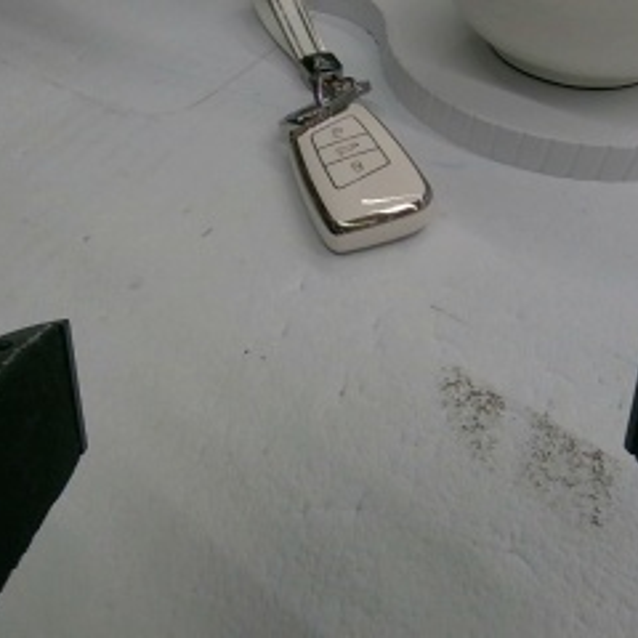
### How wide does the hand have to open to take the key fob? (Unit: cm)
Maybe 4 cm.

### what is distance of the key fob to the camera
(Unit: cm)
Roughly 20 cm.

